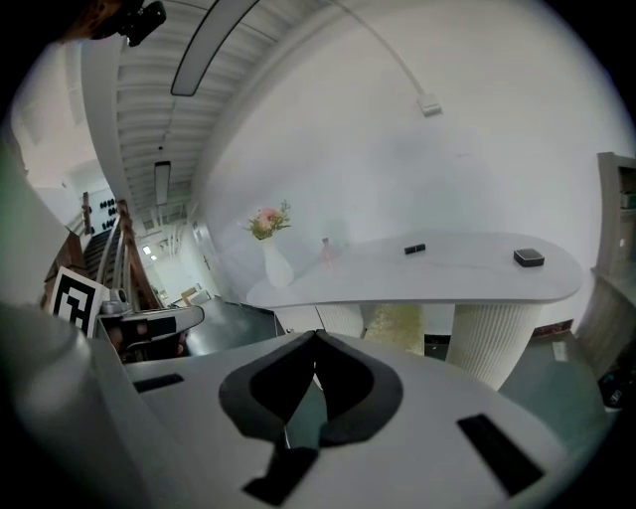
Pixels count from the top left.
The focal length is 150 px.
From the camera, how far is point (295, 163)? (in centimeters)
Approx. 88.2 cm

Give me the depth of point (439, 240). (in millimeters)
Approx. 487 mm

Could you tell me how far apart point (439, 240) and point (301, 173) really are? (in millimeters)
Approx. 841 mm

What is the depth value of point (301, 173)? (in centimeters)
Approx. 88.7 cm

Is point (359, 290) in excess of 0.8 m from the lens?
No

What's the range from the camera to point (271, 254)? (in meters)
Approx. 0.545 m

